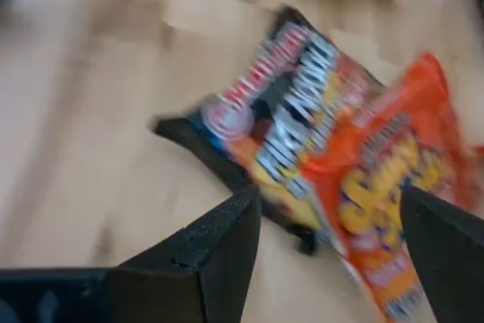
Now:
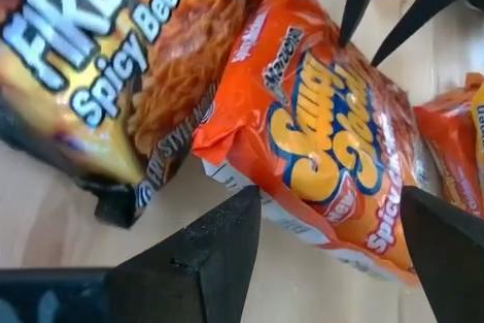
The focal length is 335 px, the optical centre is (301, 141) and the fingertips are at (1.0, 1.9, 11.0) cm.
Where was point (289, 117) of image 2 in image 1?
[365, 177]
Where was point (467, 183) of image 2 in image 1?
out of view
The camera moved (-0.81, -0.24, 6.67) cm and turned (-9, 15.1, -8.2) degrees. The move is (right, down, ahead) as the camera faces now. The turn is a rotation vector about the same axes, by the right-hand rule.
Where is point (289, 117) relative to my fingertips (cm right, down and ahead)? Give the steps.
In image 1: (365, 177)
Lens distortion: small, but the parallax is too slight for a reliable depth
Depth by eye ≈ 10.8 cm
Right of the camera = (x - centre x) × depth / focal length = (289 - 301) × 10.8 / 335 = -0.4 cm
Down from the camera = (y - centre y) × depth / focal length = (117 - 141) × 10.8 / 335 = -0.8 cm
Offset = (right, down, depth) - fingertips = (-0.4, -0.8, 10.8) - (1.0, 1.9, 11.0) = (-1.4, -2.7, -0.2) cm
Is that point where the fingertips would close? no
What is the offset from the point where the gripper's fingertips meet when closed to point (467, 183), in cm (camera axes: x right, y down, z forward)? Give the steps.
In image 1: out of view, so can't triangulate
Depth by eye ≈ 23.3 cm
Right of the camera = (x - centre x) × depth / focal length = (467 - 301) × 23.3 / 335 = 11.5 cm
Down from the camera = (y - centre y) × depth / focal length = (183 - 141) × 23.3 / 335 = 2.9 cm
Offset = (right, down, depth) - fingertips = (11.5, 2.9, 23.3) - (1.0, 1.9, 11.0) = (10.5, 1.0, 12.3) cm
Is that point where the fingertips would close? no
